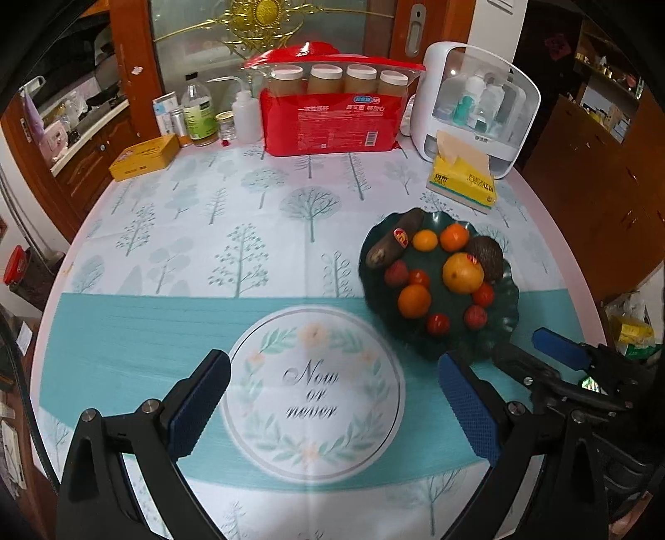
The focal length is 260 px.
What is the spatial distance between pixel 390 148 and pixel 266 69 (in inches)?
12.49

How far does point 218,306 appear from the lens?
0.977ft

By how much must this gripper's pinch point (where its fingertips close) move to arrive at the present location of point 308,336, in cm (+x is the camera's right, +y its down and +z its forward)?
(-2.5, 2.8, 15.5)

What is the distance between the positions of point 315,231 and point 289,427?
0.264 meters

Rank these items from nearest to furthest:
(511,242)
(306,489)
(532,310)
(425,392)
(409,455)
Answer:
(306,489) → (409,455) → (425,392) → (532,310) → (511,242)

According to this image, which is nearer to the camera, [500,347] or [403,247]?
[500,347]

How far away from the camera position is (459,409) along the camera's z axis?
0.275 feet

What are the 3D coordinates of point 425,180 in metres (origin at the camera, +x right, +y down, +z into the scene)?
(0.190, -0.204, 0.461)

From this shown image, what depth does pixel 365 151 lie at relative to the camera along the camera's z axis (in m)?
0.499

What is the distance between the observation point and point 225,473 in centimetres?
19.6

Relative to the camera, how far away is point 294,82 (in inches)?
12.93

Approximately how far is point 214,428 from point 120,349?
176 millimetres

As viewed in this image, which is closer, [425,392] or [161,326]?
[425,392]

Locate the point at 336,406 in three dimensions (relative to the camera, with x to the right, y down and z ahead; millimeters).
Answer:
(5, 131, 246)

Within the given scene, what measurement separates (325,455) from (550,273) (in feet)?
1.606

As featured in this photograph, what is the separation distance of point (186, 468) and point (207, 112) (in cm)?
65.9

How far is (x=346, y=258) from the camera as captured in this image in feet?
1.131

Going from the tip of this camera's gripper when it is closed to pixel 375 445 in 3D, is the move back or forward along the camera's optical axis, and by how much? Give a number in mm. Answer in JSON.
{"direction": "forward", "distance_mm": 94}

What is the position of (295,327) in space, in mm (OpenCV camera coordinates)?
(-41, 53, 290)

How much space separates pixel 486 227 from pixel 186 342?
0.511m

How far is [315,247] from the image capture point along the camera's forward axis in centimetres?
35.3

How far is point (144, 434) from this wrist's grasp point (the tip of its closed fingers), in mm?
98

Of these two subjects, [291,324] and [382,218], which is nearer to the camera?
[291,324]

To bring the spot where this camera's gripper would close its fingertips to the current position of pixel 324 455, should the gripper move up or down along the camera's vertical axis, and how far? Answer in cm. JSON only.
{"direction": "down", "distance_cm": 14.2}

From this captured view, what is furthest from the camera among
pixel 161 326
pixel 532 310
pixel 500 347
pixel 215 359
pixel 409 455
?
pixel 532 310

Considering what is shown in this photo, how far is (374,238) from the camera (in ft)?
1.100

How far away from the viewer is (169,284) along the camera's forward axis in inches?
12.13
